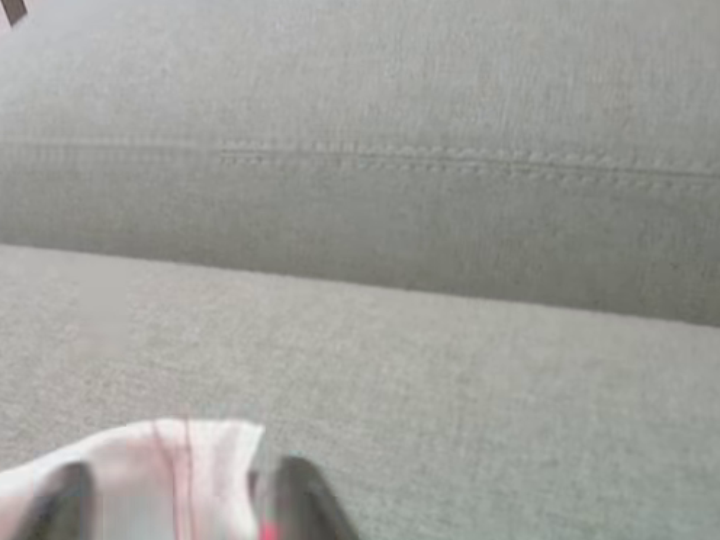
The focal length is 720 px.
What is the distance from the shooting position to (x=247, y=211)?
14.36 inches

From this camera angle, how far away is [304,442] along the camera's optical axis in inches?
6.11

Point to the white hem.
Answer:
(173, 530)

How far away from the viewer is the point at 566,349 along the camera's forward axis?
0.612ft

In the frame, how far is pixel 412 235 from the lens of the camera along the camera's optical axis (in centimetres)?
35.1

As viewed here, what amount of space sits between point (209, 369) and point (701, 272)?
0.233m

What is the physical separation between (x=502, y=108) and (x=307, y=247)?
0.101 m

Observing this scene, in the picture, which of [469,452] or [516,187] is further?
[516,187]

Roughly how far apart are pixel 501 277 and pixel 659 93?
9.3cm

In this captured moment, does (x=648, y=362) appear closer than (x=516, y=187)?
Yes

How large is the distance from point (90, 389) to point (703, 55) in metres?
0.301

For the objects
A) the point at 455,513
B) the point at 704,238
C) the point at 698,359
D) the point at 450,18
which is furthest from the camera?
the point at 450,18

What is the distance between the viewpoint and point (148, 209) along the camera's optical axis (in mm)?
376

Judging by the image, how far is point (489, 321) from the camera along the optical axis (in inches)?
7.73

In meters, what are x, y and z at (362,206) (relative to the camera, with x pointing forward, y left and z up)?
(0.354, 0.000, 0.028)

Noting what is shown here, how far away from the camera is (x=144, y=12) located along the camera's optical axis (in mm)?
438

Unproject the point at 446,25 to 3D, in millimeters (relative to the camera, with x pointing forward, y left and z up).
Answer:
(387, -37, 112)

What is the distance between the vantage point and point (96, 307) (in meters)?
0.203
